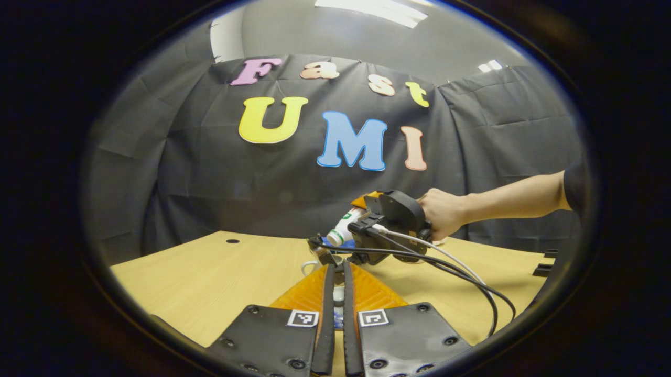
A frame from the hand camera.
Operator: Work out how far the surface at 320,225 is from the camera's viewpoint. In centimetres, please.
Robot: Roughly 76.6 centimetres from the viewpoint.
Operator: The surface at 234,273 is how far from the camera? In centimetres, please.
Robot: It's about 31.8 centimetres away.
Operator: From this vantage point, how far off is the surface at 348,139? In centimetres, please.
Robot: Somewhere near 79.2 centimetres.
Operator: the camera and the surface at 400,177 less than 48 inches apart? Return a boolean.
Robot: true
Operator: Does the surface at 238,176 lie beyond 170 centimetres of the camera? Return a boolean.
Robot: false
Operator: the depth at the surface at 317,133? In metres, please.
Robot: About 0.758 metres.
